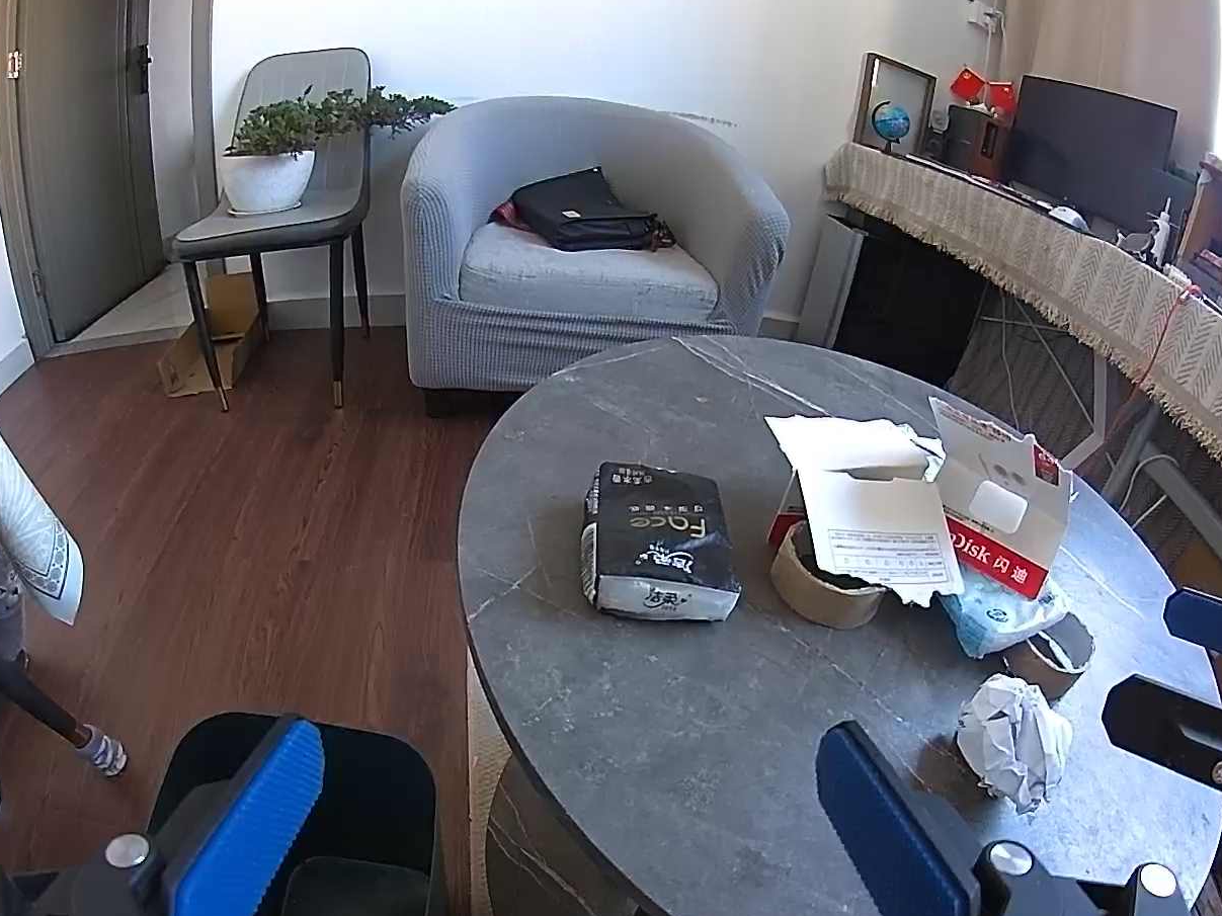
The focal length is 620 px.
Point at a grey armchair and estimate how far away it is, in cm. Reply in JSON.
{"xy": [498, 308], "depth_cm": 105.7}
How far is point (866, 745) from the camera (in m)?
0.092
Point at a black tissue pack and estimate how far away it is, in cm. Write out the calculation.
Location: (656, 550)
Edge pixels: (581, 538), (730, 544)
Apparent size = √((730 − 581)² + (544 − 538)²) = 149 px
True size ≈ 5.9 cm
Depth = focal length × true size ÷ apparent size = 620 × 5.9 ÷ 149 = 24.6 cm
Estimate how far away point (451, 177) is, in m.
0.934
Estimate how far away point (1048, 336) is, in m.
1.182
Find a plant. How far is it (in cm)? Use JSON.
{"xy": [284, 126], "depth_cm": 92.5}
